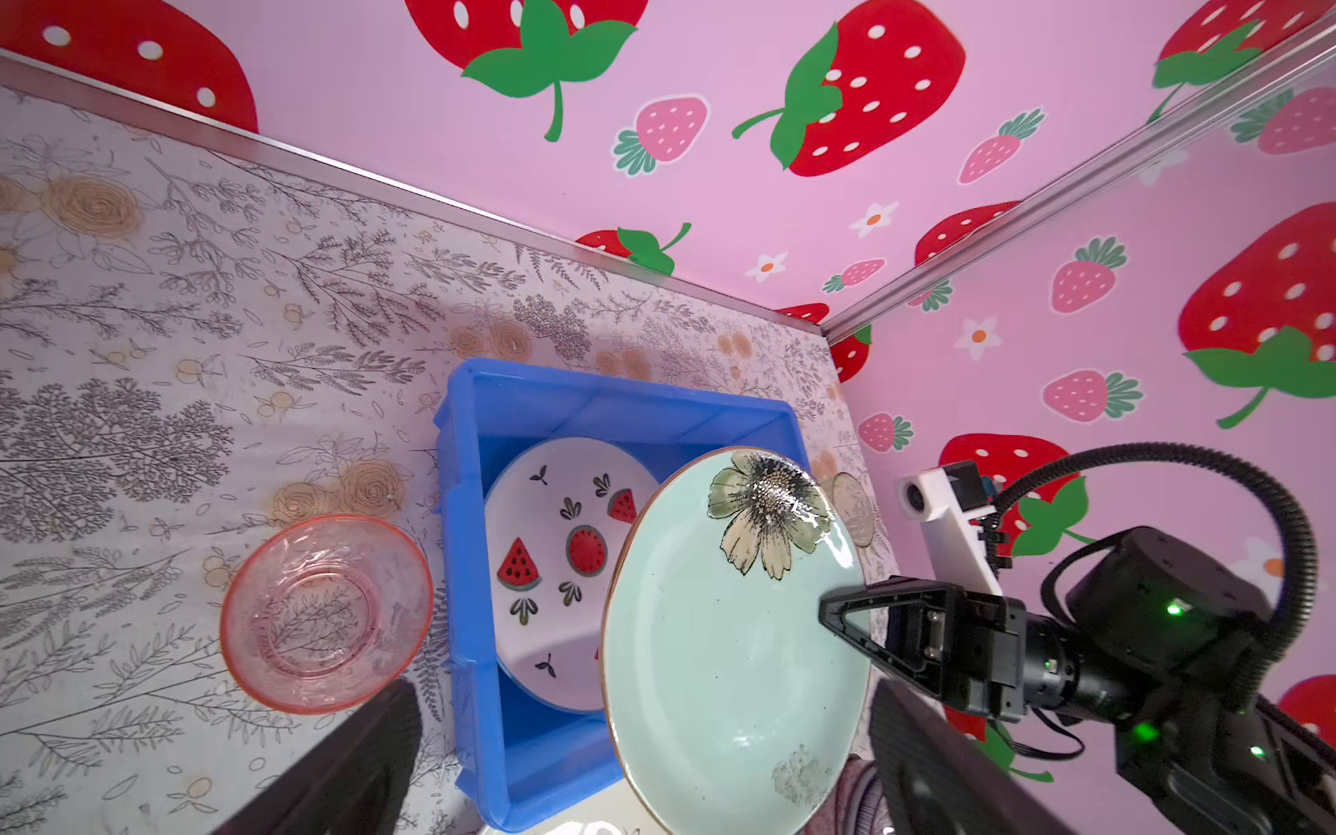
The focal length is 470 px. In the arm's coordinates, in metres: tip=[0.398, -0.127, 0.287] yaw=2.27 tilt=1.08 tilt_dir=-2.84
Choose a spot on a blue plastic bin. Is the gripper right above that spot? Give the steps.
Blue plastic bin: pixel (536, 755)
Spot straight below the gripper: (382, 706)
Error right in the picture ≈ 0.088 m
Error up in the picture ≈ -0.027 m
Picture right, in the arm's axes = (cos(yaw), sin(yaw)) = (cos(2.27), sin(2.27)) = (-0.644, 0.765)
Picture up, in the arm's axes = (-sin(yaw), cos(yaw)) = (-0.765, -0.644)
Move = error right * picture right + error up * picture up = 0.088 * (-0.644, 0.765) + (-0.027) * (-0.765, -0.644) = (-0.036, 0.085) m
Target = tip + move = (0.398, -0.127) + (-0.036, 0.085) = (0.362, -0.042) m
Distance to move = sqrt((-0.036)^2 + 0.085^2) = 0.092 m
Lined up (within 0.02 m)? 0.092 >= 0.02, so no
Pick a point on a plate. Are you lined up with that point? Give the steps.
Plate: pixel (735, 688)
Spot straight below the gripper: (382, 706)
Error right in the picture ≈ 0.156 m
Error up in the picture ≈ 0.006 m
Picture right, in the arm's axes = (cos(yaw), sin(yaw)) = (cos(2.27), sin(2.27)) = (-0.644, 0.765)
Picture up, in the arm's axes = (-sin(yaw), cos(yaw)) = (-0.765, -0.644)
Move = error right * picture right + error up * picture up = 0.156 * (-0.644, 0.765) + 0.006 * (-0.765, -0.644) = (-0.105, 0.115) m
Target = tip + move = (0.398, -0.127) + (-0.105, 0.115) = (0.293, -0.012) m
Distance to move = sqrt((-0.105)^2 + 0.115^2) = 0.156 m
Lined up (within 0.02 m)? 0.156 >= 0.02, so no
